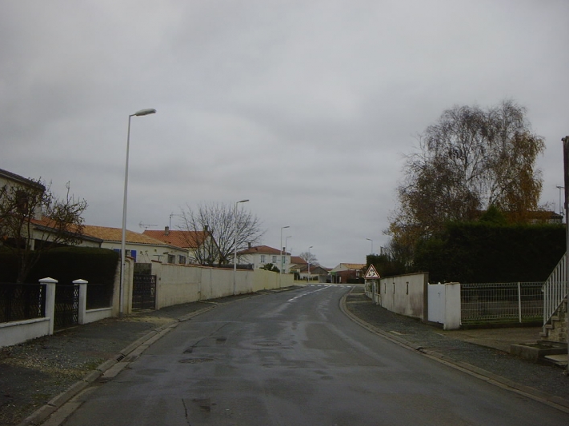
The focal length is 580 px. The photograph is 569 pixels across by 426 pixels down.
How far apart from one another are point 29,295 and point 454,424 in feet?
36.0

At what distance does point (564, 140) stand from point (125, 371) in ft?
32.4

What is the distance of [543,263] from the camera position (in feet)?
84.1

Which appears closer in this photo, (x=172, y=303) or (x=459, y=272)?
(x=459, y=272)

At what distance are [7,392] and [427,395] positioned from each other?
20.7ft

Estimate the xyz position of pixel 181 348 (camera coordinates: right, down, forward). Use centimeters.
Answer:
(-256, 338, 1435)

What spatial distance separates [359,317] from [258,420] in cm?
2042

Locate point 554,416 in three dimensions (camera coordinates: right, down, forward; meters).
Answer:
(3.73, 2.81, 7.96)

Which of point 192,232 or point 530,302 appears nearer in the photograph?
point 530,302

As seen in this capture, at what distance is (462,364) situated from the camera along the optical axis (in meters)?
12.8

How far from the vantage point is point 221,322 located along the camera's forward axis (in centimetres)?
2207

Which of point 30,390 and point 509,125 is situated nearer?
point 30,390

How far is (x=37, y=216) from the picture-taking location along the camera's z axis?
32.5m

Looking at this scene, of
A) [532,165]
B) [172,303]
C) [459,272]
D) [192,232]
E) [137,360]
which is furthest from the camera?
[192,232]

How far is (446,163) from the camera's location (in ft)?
123

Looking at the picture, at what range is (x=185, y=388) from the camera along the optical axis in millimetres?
9216

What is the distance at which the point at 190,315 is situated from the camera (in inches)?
1019

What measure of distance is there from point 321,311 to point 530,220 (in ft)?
52.6

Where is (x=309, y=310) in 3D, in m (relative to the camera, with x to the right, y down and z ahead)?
(1.32, 5.20, 30.76)

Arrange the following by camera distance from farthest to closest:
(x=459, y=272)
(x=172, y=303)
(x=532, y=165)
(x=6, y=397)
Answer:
1. (x=532, y=165)
2. (x=172, y=303)
3. (x=459, y=272)
4. (x=6, y=397)

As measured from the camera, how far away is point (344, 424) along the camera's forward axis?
7.02m

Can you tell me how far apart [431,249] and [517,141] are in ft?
47.7

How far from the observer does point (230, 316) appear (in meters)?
24.9
